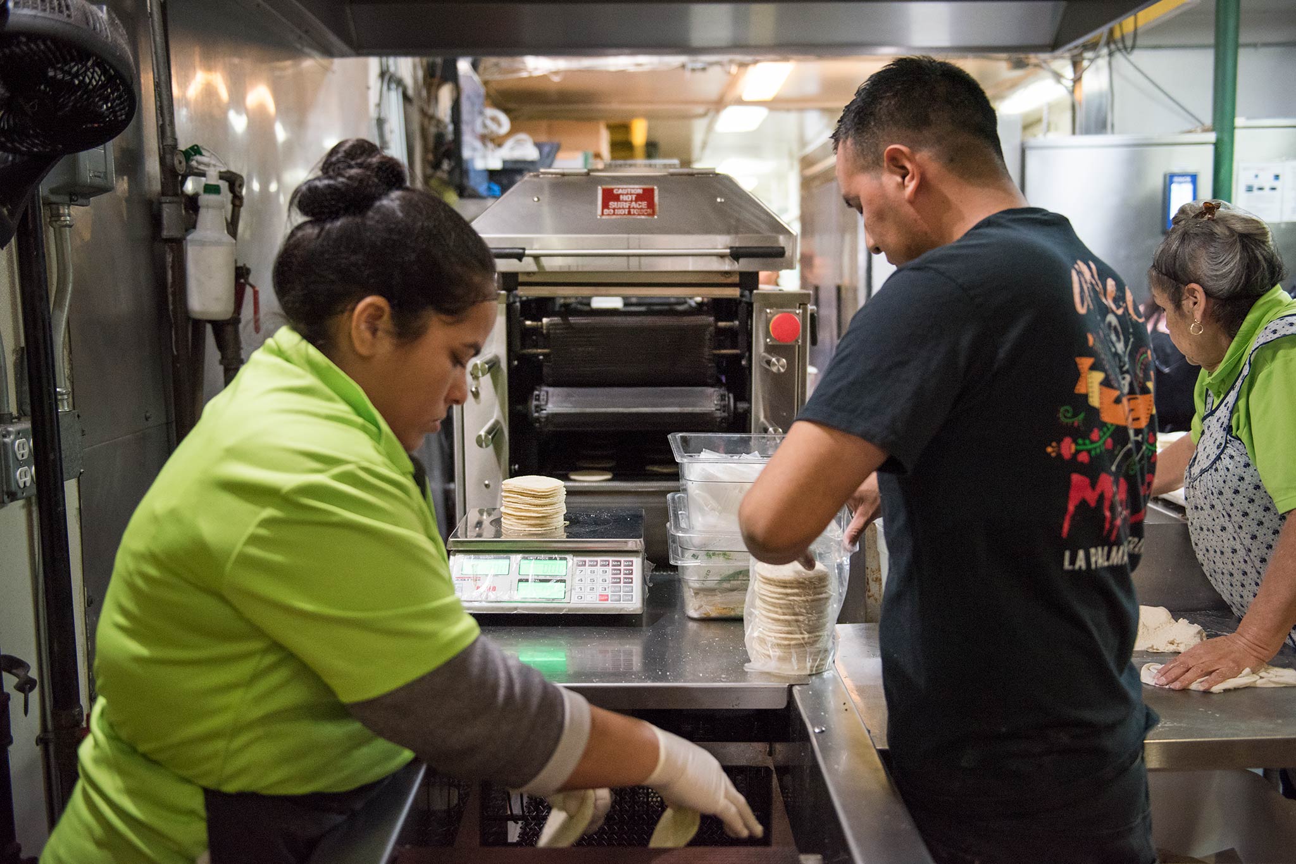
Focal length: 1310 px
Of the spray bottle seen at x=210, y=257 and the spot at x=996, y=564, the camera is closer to the spot at x=996, y=564.
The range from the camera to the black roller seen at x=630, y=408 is 2.50 meters.
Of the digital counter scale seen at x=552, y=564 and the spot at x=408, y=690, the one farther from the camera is the digital counter scale seen at x=552, y=564.
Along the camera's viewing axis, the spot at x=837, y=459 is 1.45 meters out.
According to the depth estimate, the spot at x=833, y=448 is 1.45 meters from the camera.
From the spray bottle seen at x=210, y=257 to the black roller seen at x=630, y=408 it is 0.82 meters.
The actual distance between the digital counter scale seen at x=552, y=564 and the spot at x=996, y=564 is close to 0.89 meters.
